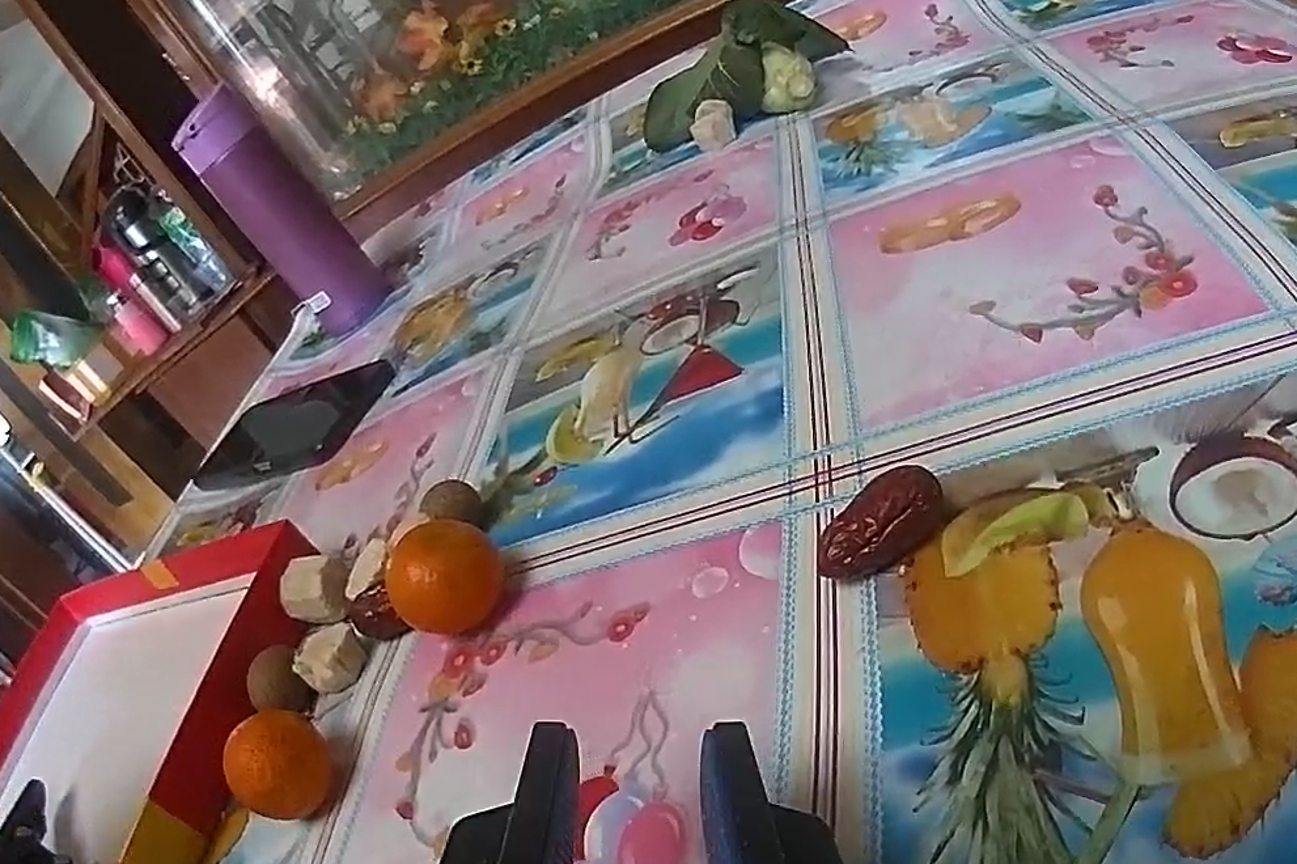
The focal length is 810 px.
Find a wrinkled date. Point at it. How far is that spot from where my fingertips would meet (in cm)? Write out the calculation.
Where the fingertips would meet: at (635, 760), depth ≈ 12.9 cm
Wrinkled date: at (899, 507), depth ≈ 16.5 cm
Forward = object depth - fingertip depth = 16.5 - 12.9 = 3.6 cm
Right of the fingertips ≈ 5.7 cm
Down from the fingertips ≈ -4.3 cm
Total distance = √(forward² + right² + down²) = √(3.6² + 5.7² + (-4.3)²) = 8.0 cm
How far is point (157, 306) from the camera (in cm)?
164.1
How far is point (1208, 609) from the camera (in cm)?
12.2
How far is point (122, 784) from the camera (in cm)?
28.5
